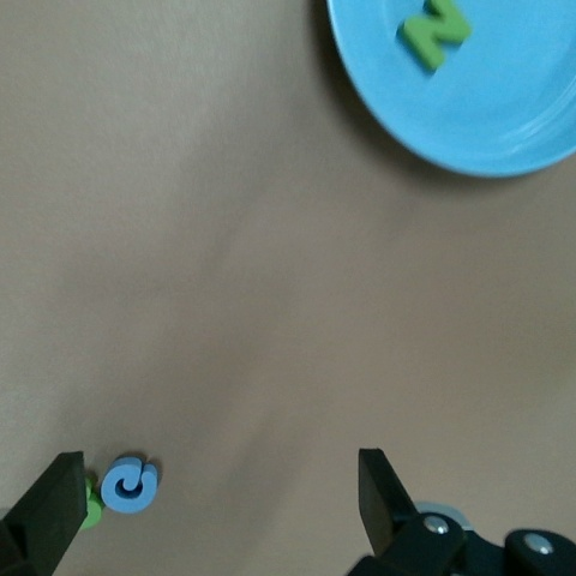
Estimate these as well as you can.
Check whether the blue plate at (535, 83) sits less than 600 millimeters away from the jaw tips. (Y/N)
Y
